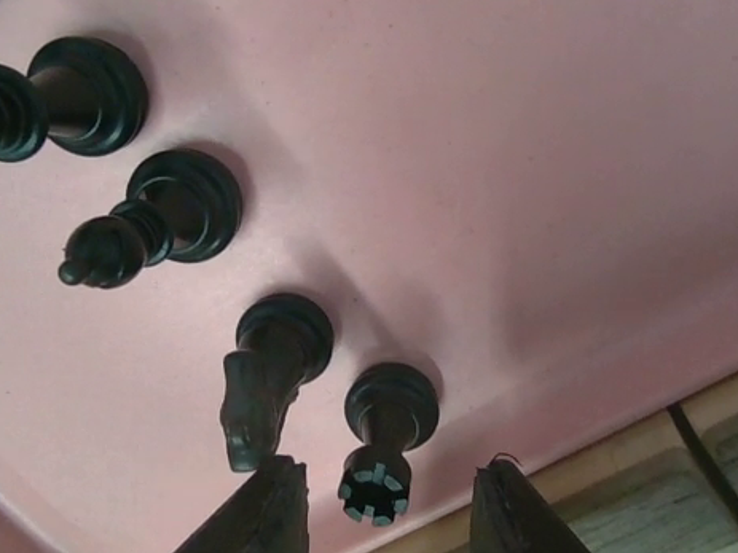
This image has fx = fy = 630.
point (259, 297) further than 300 mm from cam
nope
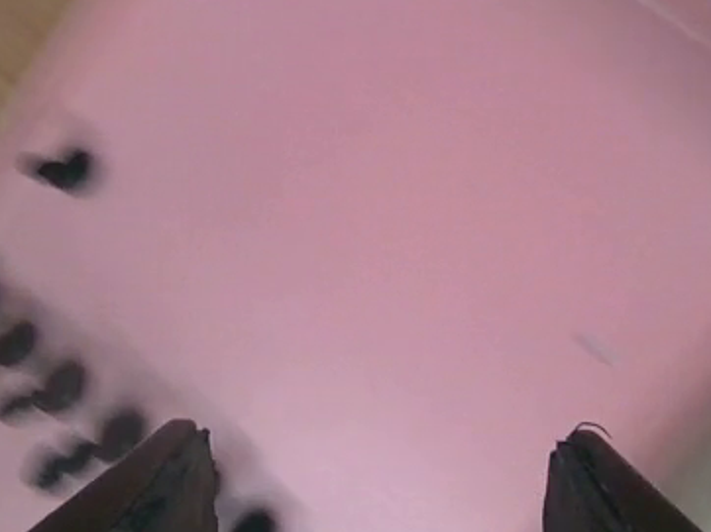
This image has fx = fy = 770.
point (385, 161) further than 100 mm from cam
yep
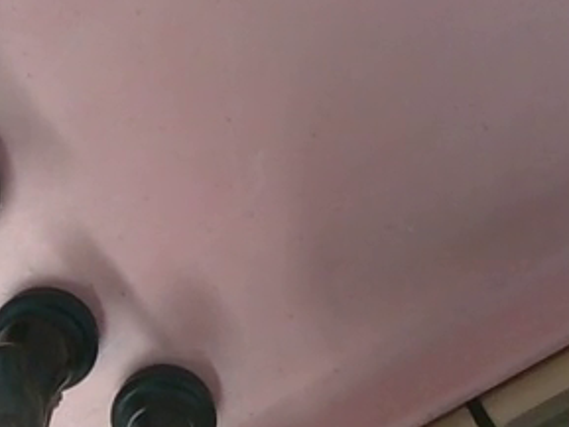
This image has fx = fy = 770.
point (390, 117) further than 200 mm from cam
nope
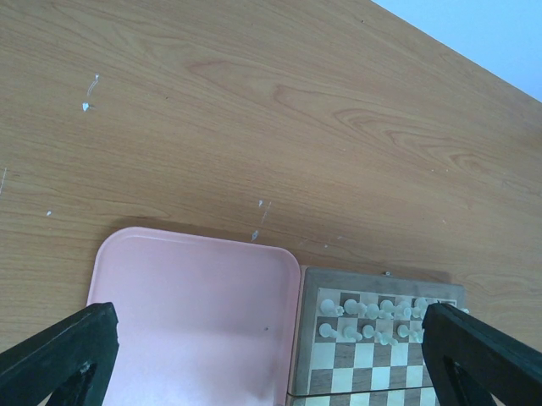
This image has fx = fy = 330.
point (431, 175) further than 250 mm from cam
yep
